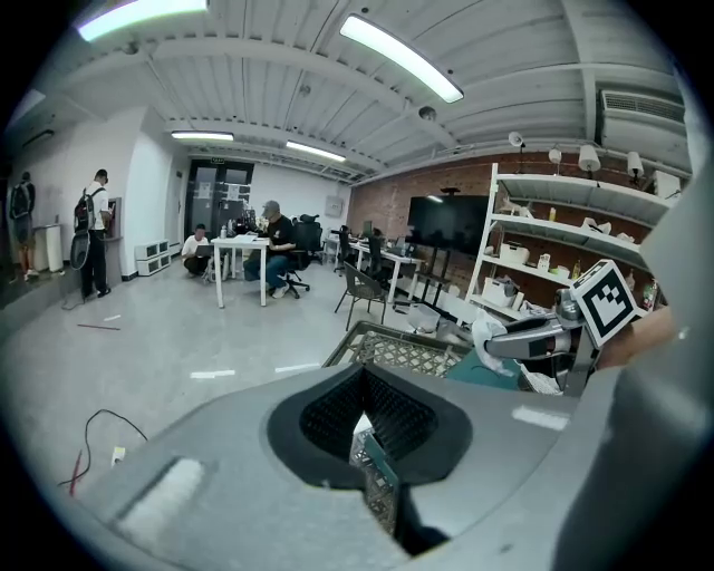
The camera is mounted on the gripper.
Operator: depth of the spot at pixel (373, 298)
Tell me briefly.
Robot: In camera coordinates, the spot at pixel (373, 298) has a depth of 1722 millimeters.
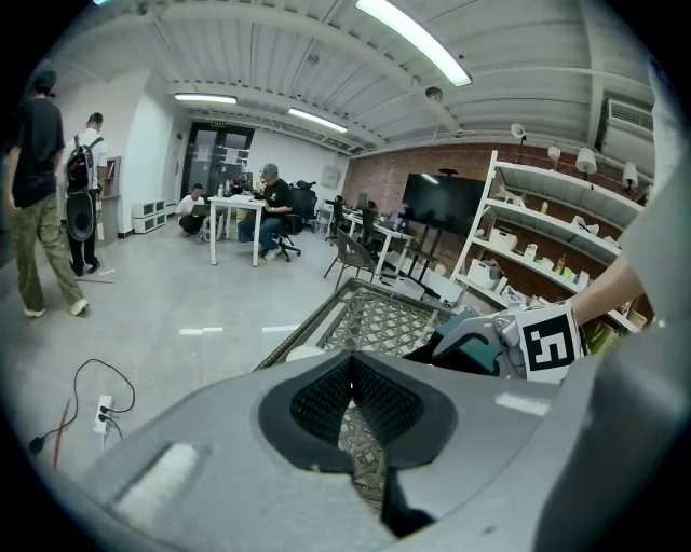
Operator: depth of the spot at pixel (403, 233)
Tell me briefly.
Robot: In camera coordinates, the spot at pixel (403, 233) has a depth of 2798 millimeters.
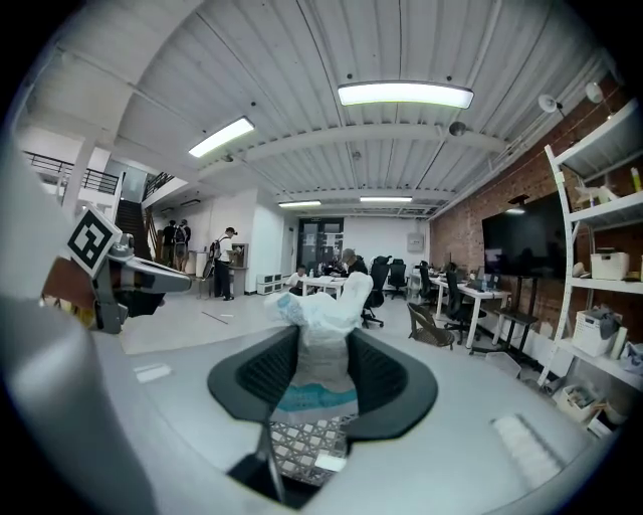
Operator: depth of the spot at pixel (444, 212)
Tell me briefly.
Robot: In camera coordinates, the spot at pixel (444, 212) has a depth of 3441 millimeters.
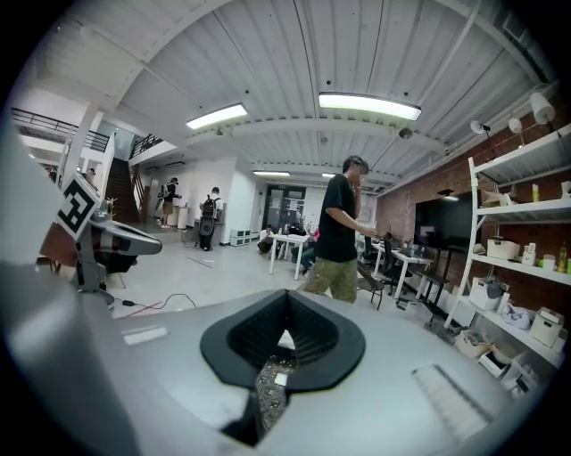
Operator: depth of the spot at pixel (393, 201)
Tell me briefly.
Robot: In camera coordinates, the spot at pixel (393, 201) has a depth of 3517 millimeters.
